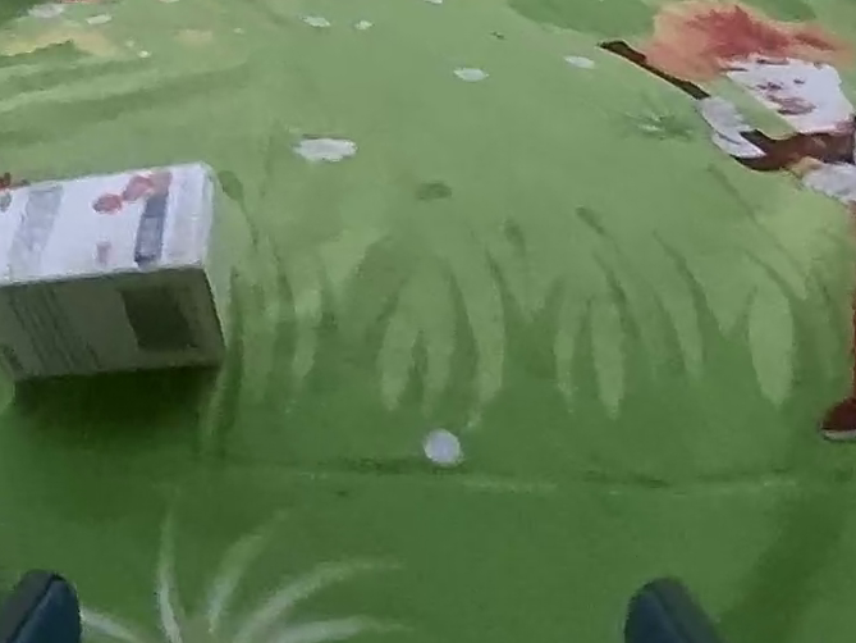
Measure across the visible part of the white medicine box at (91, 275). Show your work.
Physical size ≈ 5.4 cm
Edge pixels: (84, 177), (98, 372)
Size in pixels = √((98 - 84)² + (372 - 177)²) = 196 px
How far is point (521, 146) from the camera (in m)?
0.271
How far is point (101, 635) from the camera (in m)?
0.172
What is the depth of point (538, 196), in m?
0.255
